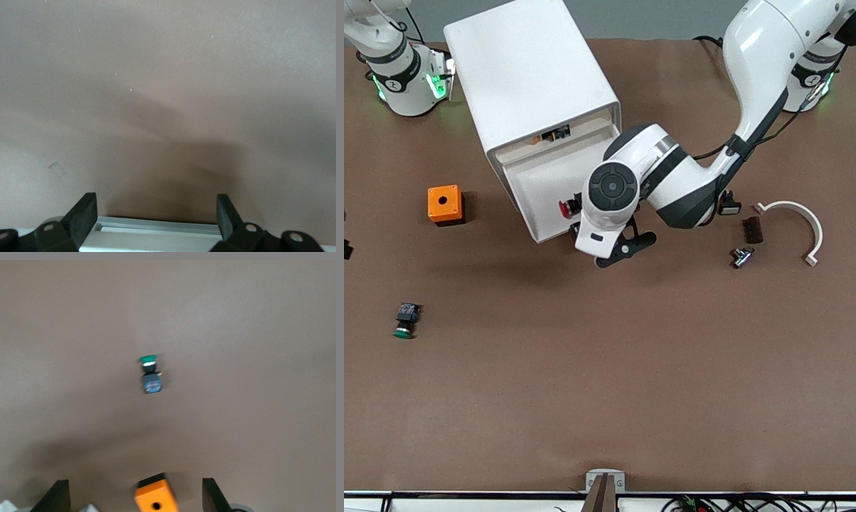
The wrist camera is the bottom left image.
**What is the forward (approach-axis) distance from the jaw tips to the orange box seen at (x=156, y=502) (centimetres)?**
About 33.0 centimetres.

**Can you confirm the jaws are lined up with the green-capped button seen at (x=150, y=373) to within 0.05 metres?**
No.

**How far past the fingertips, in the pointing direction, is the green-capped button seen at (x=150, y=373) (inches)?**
Looks like 13.0 inches.

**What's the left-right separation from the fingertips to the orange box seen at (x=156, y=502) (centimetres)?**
Maybe 2.8 centimetres to the right.

